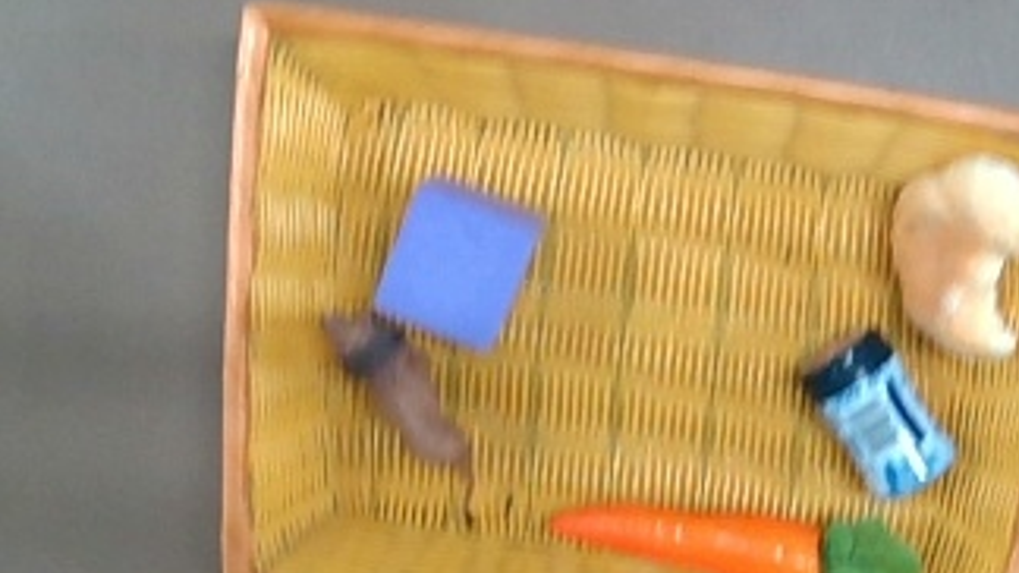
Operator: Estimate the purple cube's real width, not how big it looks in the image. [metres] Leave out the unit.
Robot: 0.059
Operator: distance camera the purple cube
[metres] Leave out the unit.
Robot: 0.560
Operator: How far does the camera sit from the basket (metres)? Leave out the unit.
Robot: 0.610
